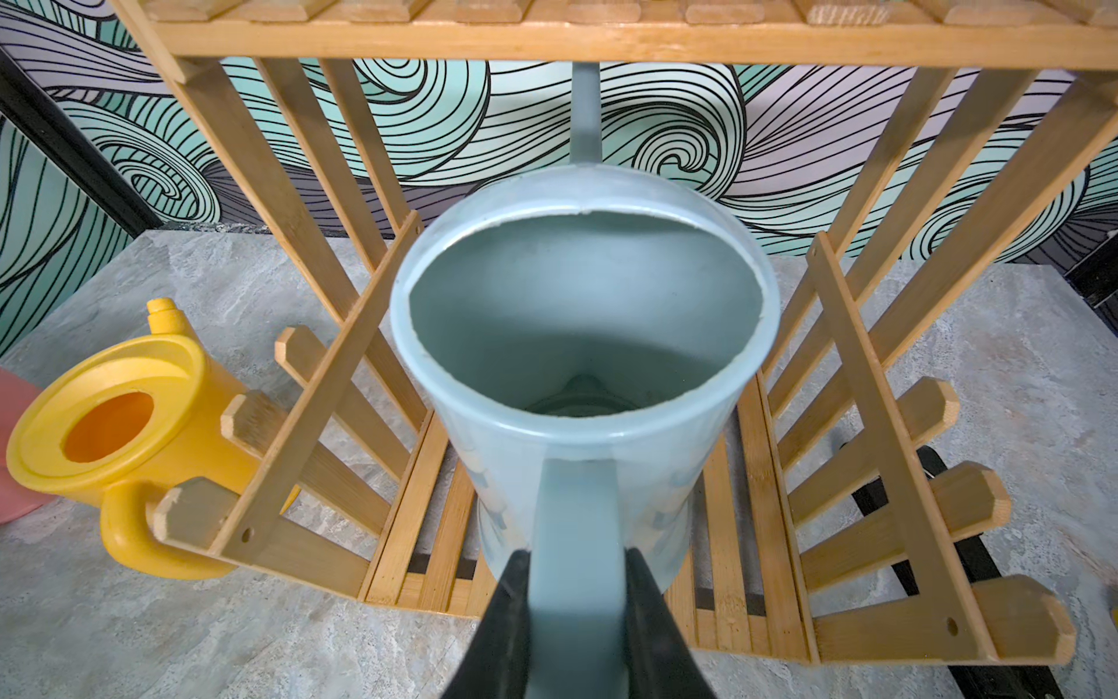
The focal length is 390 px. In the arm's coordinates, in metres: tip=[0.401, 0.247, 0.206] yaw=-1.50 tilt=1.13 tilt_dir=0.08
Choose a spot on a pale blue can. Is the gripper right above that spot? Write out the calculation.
Pale blue can: at (582, 436)
Going straight down, the gripper lands at: (571, 568)
Offset right in the picture ≈ 0.003 m
Offset up in the picture ≈ 0.024 m
Picture right, in the arm's axes = (cos(yaw), sin(yaw)) = (cos(-1.50), sin(-1.50)) = (0.071, -0.997)
Picture up, in the arm's axes = (-sin(yaw), cos(yaw)) = (0.997, 0.071)
Move = offset right × picture right + offset up × picture up = 0.003 × (0.071, -0.997) + 0.024 × (0.997, 0.071) = (0.024, -0.001) m
Goal = tip + move = (0.401, 0.247) + (0.024, -0.001) = (0.425, 0.246) m
Distance to move = √(0.024² + (-0.001)²) = 0.024 m
Lined up (within 0.02 m)? 0.024 ≥ 0.02, so no
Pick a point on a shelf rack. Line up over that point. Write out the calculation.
Shelf rack: at (392, 562)
Going straight down, the gripper lands at: (571, 568)
Offset right in the picture ≈ -0.125 m
Offset up in the picture ≈ 0.037 m
Picture right, in the arm's axes = (cos(yaw), sin(yaw)) = (cos(-1.50), sin(-1.50)) = (0.071, -0.997)
Picture up, in the arm's axes = (-sin(yaw), cos(yaw)) = (0.997, 0.071)
Move = offset right × picture right + offset up × picture up = -0.125 × (0.071, -0.997) + 0.037 × (0.997, 0.071) = (0.028, 0.127) m
Goal = tip + move = (0.401, 0.247) + (0.028, 0.127) = (0.429, 0.374) m
Distance to move = √(0.028² + 0.127²) = 0.130 m
Lined up before moving (within 0.02 m)? 0.130 ≥ 0.02, so no
